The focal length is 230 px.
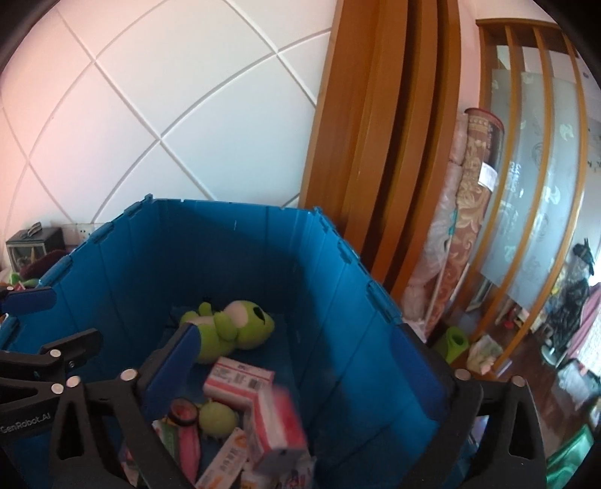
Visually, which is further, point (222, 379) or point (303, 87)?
point (303, 87)

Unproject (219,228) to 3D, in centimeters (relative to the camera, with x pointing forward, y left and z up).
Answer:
(50.8, 17.3, 6.4)

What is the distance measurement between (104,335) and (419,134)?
885 mm

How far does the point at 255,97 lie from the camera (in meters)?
0.540

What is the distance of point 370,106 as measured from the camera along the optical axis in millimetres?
503

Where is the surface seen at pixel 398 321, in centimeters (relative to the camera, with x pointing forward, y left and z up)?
(20.5, -10.0, -6.3)

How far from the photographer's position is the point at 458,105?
0.646 m

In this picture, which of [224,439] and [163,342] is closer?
[224,439]

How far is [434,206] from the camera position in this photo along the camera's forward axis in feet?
2.320

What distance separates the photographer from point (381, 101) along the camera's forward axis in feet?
1.614

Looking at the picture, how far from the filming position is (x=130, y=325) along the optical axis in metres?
0.332

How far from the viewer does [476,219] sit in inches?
28.86

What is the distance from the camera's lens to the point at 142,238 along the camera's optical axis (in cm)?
39.4

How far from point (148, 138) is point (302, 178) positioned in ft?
1.622

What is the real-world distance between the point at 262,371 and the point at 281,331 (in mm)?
177

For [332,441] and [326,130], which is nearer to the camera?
[332,441]

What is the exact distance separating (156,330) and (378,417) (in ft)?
1.572

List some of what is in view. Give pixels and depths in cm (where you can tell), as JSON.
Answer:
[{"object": "tape roll", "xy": [183, 410], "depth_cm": 29.5}, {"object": "green frog plush", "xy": [233, 327], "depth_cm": 42.4}, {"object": "blue plastic crate", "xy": [262, 256], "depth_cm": 55.2}, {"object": "pink tissue pack", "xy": [276, 425]}]
